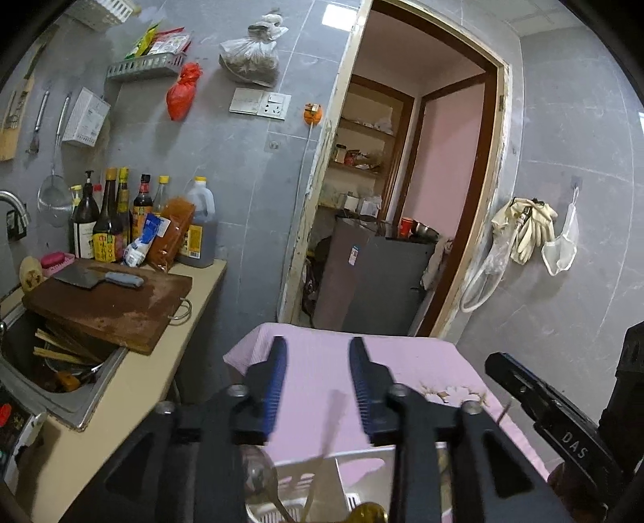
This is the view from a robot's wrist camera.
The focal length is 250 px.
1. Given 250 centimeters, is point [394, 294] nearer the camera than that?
yes
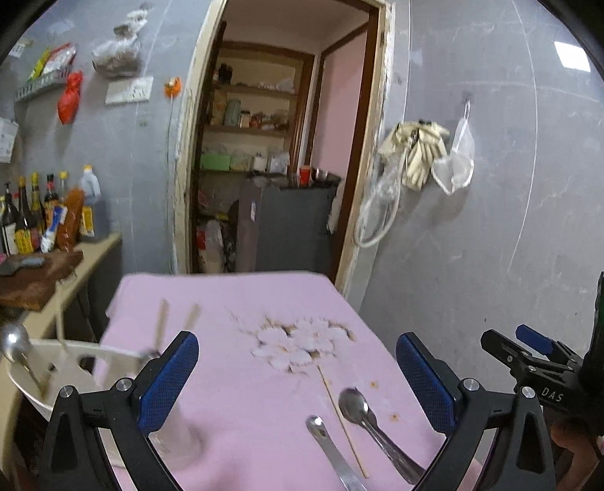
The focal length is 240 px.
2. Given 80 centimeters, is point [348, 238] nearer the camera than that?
no
